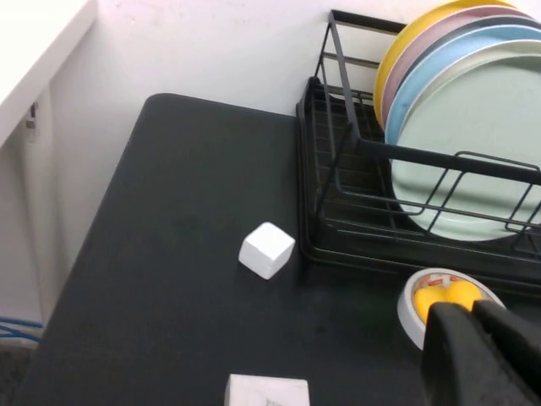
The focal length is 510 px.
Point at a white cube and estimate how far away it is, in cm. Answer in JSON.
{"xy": [267, 247], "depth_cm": 45.1}
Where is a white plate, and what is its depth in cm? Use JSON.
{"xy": [483, 112], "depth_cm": 50.2}
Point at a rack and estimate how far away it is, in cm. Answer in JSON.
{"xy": [356, 226], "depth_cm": 48.3}
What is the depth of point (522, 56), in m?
0.468
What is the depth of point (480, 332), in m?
0.095
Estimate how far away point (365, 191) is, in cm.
57.6
